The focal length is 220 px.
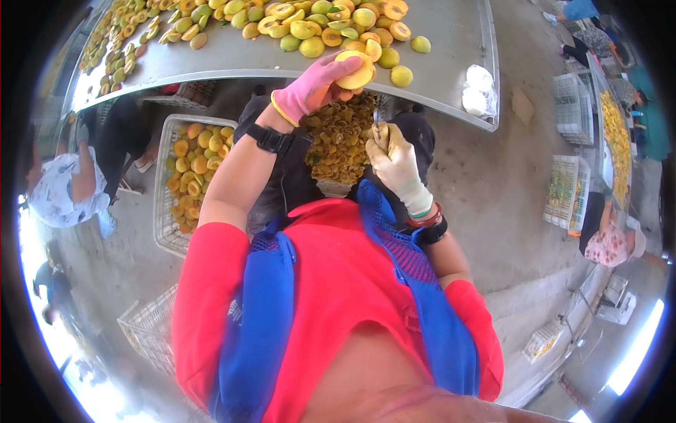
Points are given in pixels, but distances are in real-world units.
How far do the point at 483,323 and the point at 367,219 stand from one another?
0.272 metres

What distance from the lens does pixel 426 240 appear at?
362 mm

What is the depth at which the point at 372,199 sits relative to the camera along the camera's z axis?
0.439 metres

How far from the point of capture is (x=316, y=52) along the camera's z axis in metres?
0.437

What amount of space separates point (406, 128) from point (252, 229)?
0.449 m

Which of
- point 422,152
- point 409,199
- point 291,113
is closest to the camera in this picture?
point 291,113

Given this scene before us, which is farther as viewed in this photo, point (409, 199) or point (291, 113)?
point (409, 199)

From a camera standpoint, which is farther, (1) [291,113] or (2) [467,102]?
(2) [467,102]

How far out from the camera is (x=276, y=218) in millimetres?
406

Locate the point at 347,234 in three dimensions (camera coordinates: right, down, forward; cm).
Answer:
(0.0, 3.6, 30.7)

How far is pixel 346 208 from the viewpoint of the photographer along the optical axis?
0.433m

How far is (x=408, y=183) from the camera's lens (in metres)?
0.329

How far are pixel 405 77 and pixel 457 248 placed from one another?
1.398 feet

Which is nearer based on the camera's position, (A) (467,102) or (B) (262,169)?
(B) (262,169)

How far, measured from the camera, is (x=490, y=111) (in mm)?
455

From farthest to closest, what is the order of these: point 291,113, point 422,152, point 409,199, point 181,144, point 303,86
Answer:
point 181,144, point 422,152, point 409,199, point 291,113, point 303,86

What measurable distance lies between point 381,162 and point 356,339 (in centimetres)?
24.8

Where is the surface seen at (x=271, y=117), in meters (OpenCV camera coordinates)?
(-0.117, -0.142, 0.296)

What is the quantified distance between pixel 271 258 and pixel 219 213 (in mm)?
141

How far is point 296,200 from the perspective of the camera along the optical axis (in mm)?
473

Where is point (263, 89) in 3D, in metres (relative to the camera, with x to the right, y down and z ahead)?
(-0.388, -0.550, 0.823)

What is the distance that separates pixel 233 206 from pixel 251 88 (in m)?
0.796

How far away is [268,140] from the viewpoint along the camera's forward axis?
0.302 metres
